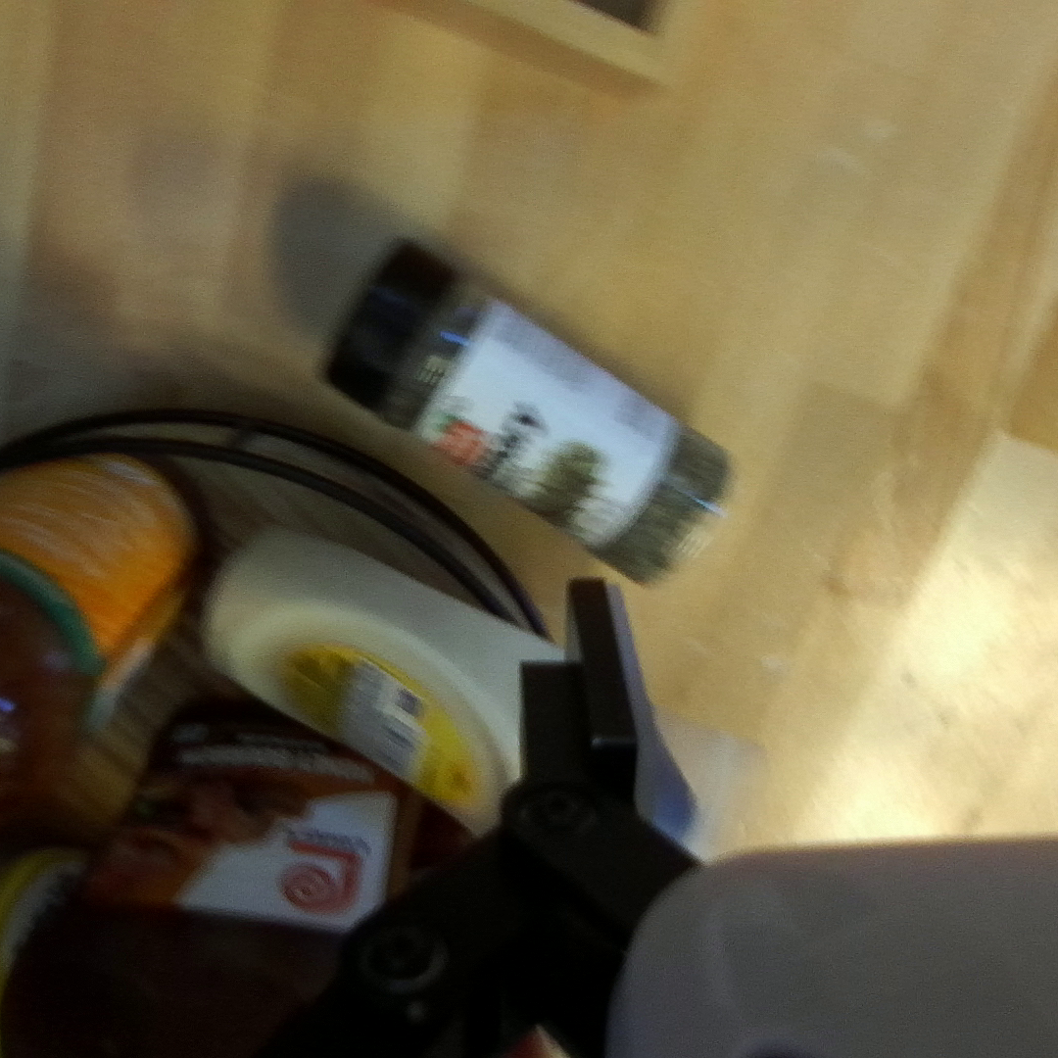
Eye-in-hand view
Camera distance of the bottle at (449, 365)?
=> 25.5 centimetres
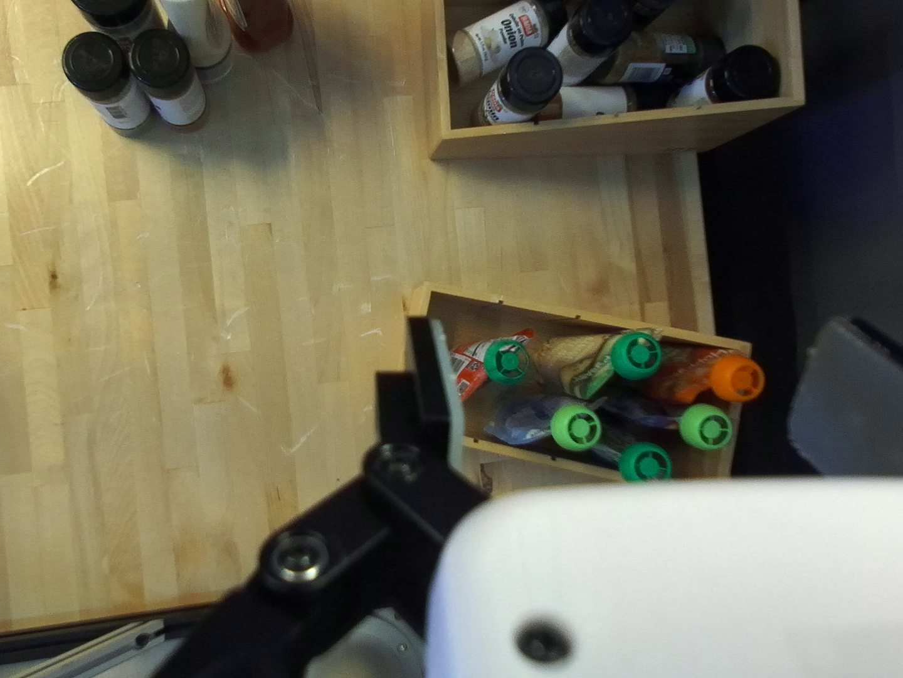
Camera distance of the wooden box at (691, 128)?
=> 54.7 centimetres
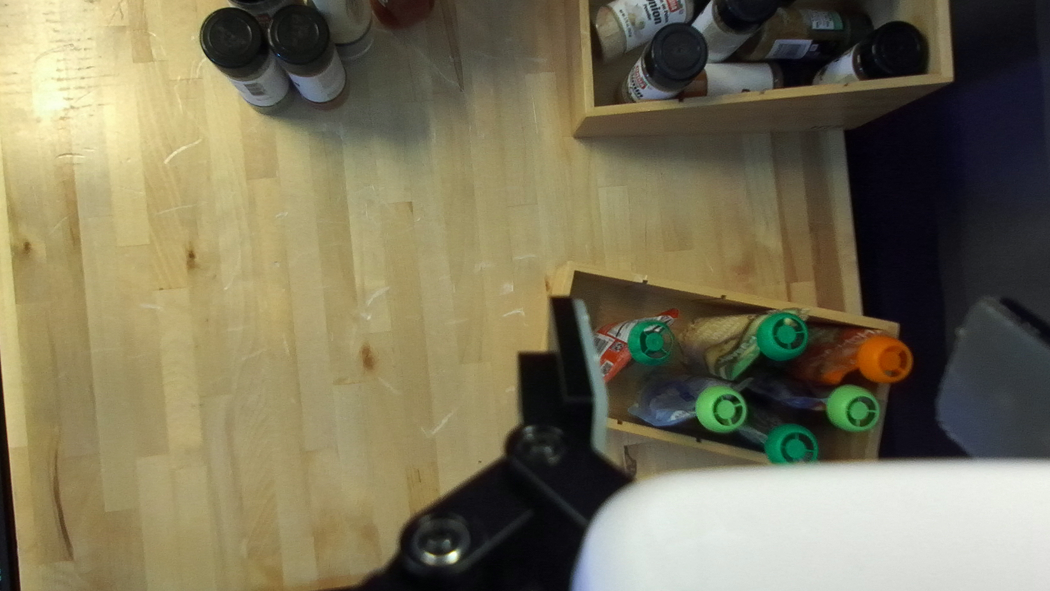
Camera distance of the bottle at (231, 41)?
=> 47.9 centimetres
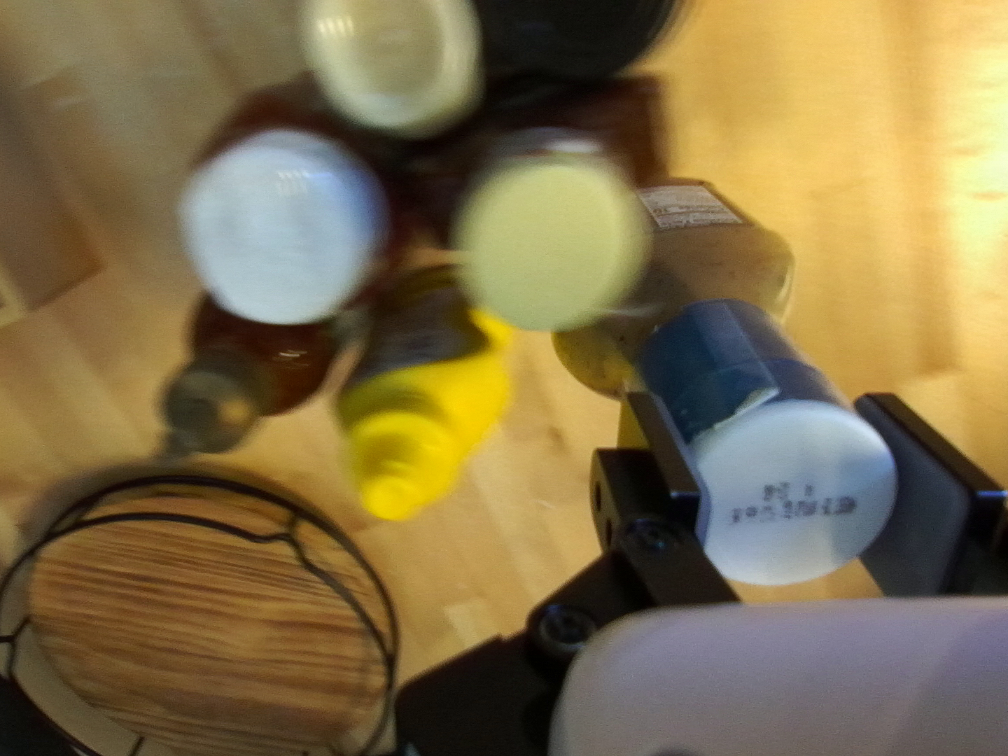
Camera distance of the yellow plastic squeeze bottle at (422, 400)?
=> 25.6 centimetres
